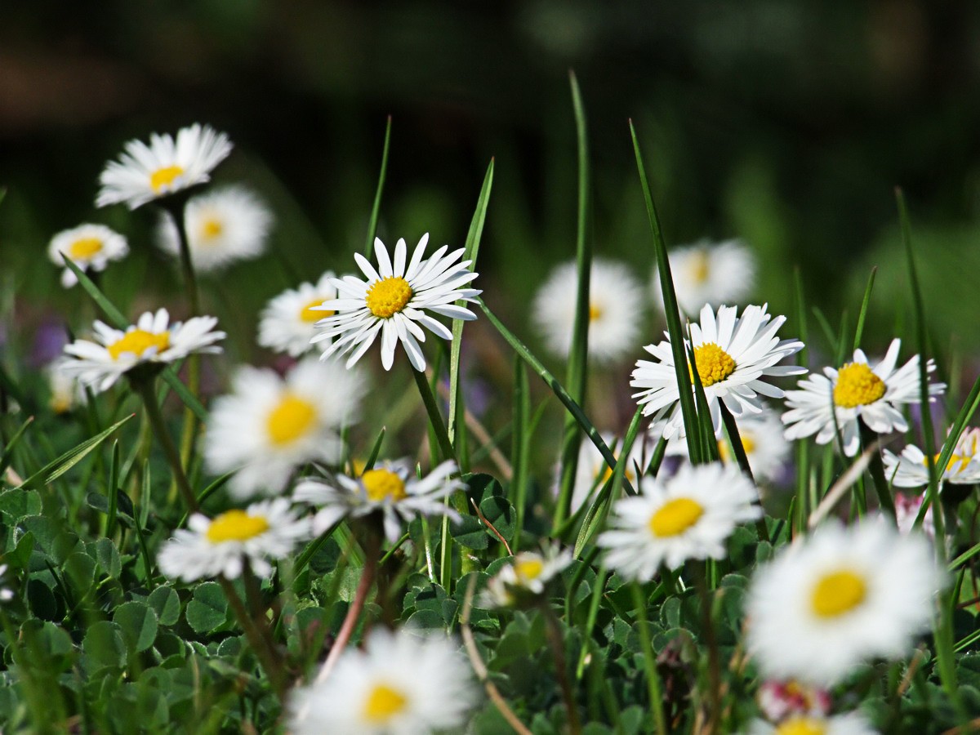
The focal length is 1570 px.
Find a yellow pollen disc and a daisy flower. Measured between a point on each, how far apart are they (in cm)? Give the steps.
Yellow pollen disc: pixel (235, 527), depth ≈ 22.2 cm
Daisy flower: pixel (839, 602), depth ≈ 19.1 cm
Gap across the image ≈ 7.9 cm
Depth gap = 22.2 − 19.1 = 3.1 cm
Total distance = √(gap across the image² + depth gap²) = √(7.9² + 3.1²) = 8.5 cm
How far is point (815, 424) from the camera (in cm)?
25.1
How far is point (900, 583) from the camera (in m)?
0.187
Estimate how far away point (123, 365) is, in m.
0.231
